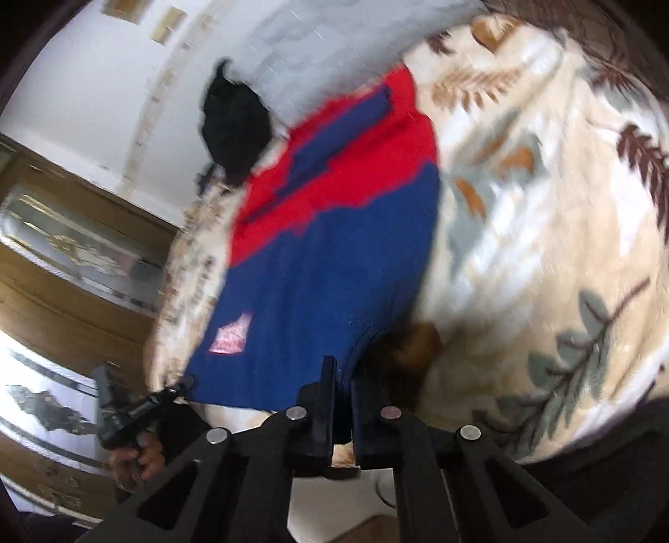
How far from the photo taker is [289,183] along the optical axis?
14.76 inches

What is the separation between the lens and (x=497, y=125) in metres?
0.152

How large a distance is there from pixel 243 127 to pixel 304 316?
24.97 inches

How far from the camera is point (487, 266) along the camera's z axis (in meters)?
0.137

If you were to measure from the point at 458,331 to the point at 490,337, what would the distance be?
0.070 ft

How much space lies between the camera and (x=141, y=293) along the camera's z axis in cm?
108.5

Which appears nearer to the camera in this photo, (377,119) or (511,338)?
(511,338)

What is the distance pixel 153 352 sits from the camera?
0.684 meters

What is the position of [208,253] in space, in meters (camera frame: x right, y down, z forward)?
(-0.341, -0.107, 0.604)

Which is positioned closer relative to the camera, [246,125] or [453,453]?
[453,453]

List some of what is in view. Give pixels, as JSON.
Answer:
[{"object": "wooden mirrored wardrobe", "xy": [62, 267]}]

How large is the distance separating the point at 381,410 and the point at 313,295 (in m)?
0.165

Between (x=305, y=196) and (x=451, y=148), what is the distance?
0.678 feet

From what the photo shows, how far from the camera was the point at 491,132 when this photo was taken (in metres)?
0.156

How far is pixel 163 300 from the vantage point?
2.701ft

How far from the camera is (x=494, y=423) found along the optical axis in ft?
0.347

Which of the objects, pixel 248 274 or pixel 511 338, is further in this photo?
pixel 248 274

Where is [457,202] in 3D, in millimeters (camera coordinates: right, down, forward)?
(89, -69, 171)
